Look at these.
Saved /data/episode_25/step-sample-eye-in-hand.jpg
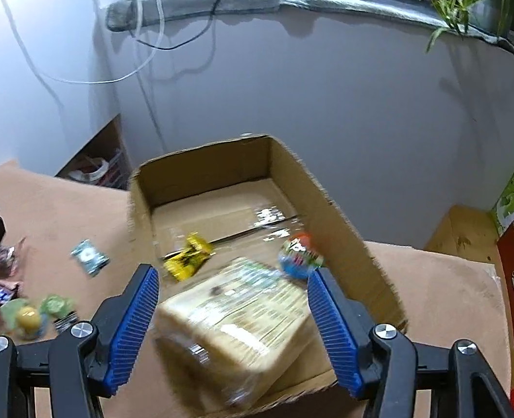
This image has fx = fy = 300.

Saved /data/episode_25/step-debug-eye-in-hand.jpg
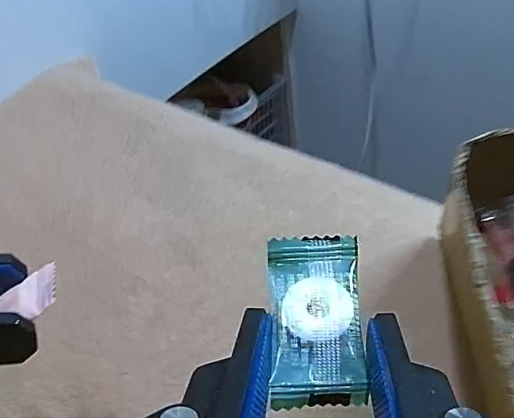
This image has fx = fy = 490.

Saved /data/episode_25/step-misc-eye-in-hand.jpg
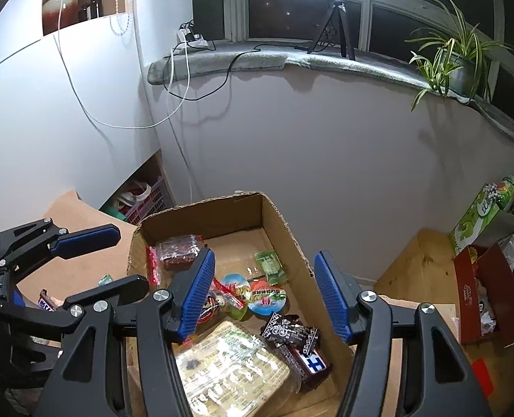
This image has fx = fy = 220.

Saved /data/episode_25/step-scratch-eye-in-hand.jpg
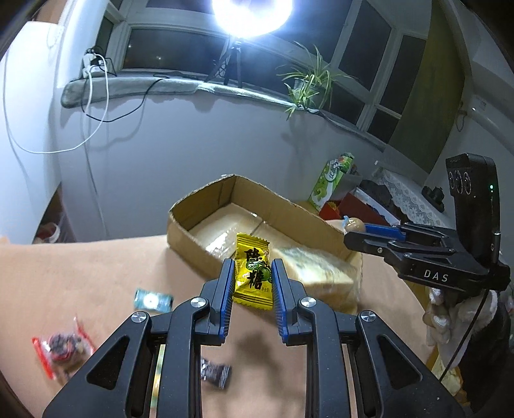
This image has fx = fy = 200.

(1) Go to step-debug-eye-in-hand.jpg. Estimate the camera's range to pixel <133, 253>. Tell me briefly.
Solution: 262 mm from the camera.
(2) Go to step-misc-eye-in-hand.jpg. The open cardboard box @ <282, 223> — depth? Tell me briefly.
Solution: Somewhere near 228 mm.
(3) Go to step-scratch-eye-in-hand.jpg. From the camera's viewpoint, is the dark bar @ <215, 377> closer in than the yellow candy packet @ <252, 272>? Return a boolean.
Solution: False
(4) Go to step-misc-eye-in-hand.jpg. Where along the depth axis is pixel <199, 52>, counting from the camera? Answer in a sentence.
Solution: It's roughly 507 mm from the lens.
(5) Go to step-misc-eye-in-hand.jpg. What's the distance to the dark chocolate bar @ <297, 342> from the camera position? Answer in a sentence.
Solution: That's 165 mm.
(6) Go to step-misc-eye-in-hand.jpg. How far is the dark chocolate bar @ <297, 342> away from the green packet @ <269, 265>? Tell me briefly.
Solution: About 101 mm, straight-line.
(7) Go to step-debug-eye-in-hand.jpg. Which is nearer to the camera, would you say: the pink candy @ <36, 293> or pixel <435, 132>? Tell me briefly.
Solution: Closer: the pink candy @ <36, 293>
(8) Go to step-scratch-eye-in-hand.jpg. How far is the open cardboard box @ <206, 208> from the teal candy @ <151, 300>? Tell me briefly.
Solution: Just about 170 mm.
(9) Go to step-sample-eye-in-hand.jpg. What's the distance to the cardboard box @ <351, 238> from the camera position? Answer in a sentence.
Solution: It's roughly 247 mm from the lens.
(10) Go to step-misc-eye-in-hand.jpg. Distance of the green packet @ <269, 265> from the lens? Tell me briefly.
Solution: 249 mm, roughly.
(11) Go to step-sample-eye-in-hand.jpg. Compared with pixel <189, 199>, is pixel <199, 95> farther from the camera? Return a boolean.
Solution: True
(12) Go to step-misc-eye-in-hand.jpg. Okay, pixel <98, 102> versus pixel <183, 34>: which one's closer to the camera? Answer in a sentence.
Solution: It looks like pixel <98, 102> is nearer.
